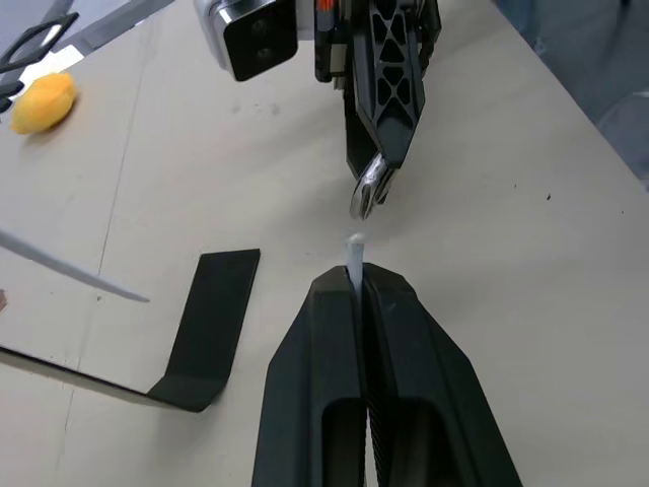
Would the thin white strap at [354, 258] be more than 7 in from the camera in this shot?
no
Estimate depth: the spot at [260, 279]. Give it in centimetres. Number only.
28.2
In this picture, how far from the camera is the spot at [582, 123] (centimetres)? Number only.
23.8
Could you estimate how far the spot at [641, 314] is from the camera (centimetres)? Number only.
17.3
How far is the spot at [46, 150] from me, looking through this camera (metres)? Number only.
0.591
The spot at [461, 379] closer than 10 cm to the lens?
yes
